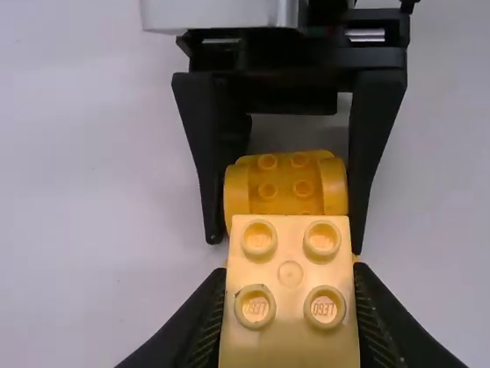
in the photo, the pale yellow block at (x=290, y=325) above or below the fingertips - below
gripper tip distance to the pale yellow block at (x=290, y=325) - 16 mm
